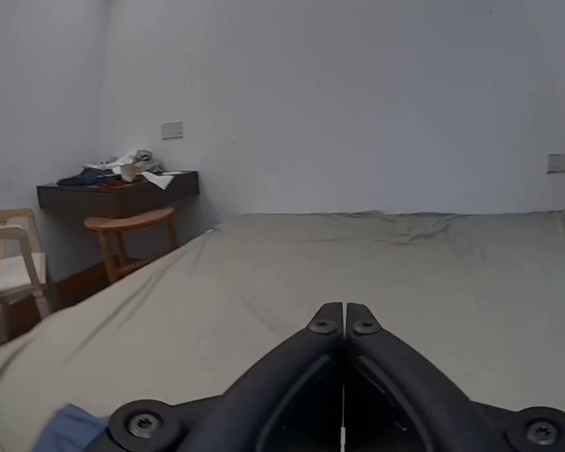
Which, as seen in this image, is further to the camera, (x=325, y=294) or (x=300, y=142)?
(x=300, y=142)

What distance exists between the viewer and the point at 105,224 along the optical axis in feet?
3.745

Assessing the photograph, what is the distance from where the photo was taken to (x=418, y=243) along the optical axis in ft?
3.225

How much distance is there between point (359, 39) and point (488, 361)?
4.576ft

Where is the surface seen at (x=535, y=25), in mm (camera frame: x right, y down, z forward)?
(1217, -965, 806)

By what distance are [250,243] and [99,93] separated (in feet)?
5.884

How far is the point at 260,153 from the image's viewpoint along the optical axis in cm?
152.5

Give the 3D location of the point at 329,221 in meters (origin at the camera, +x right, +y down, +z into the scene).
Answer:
(0.218, -0.020, 1.356)

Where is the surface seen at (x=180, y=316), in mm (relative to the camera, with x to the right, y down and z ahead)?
(-257, 226, 692)

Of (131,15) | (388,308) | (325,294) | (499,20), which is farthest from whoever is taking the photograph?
(131,15)

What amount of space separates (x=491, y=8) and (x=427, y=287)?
1375 millimetres

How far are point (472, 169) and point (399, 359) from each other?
4.679 ft

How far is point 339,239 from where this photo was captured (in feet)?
3.716

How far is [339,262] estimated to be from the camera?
0.919 metres

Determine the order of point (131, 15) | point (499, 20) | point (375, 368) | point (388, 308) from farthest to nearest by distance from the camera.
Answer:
1. point (131, 15)
2. point (499, 20)
3. point (388, 308)
4. point (375, 368)

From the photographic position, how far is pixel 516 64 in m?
0.924

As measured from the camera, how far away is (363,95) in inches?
49.29

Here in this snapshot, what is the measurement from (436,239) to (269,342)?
75.3 cm

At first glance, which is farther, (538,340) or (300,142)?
(300,142)

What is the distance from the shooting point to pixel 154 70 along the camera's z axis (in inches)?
64.09

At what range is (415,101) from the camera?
1.174 metres

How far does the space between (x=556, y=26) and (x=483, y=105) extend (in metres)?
0.664

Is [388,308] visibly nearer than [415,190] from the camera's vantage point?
Yes
